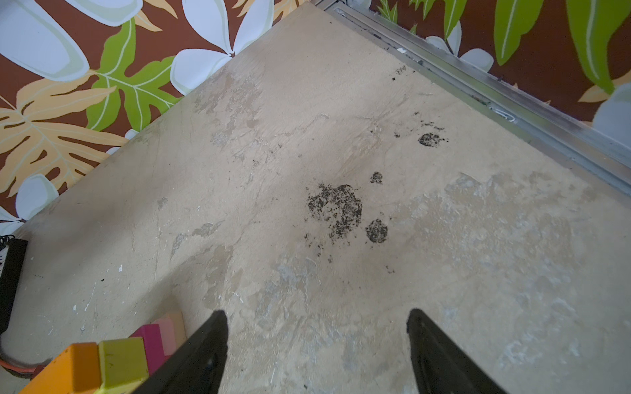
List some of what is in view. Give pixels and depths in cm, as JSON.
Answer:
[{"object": "yellow-green cube", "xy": [122, 356], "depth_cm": 15.6}, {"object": "tower", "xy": [101, 363], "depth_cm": 14.6}]

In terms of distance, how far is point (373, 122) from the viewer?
23.8 centimetres

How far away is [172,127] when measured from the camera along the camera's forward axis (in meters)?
0.364

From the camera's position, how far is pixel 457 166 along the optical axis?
0.630 feet

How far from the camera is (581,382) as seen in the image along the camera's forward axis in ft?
0.411

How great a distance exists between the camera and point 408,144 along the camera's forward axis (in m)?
0.215

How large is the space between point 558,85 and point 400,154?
167 millimetres

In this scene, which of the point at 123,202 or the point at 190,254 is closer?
the point at 190,254

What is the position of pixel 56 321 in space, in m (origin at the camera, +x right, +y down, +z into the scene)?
(-0.319, 0.143, 0.277)

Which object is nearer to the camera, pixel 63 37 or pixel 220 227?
pixel 220 227

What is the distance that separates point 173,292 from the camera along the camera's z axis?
238 mm

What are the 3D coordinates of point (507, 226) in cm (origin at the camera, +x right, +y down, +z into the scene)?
(14.1, 2.0, 16.4)

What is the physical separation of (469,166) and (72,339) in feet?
1.478

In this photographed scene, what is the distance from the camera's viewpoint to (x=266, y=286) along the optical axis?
0.206 meters

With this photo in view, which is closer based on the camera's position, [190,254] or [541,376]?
[541,376]

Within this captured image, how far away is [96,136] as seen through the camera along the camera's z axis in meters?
0.399

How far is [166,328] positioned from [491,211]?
0.283 metres

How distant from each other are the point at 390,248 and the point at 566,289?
0.107 metres
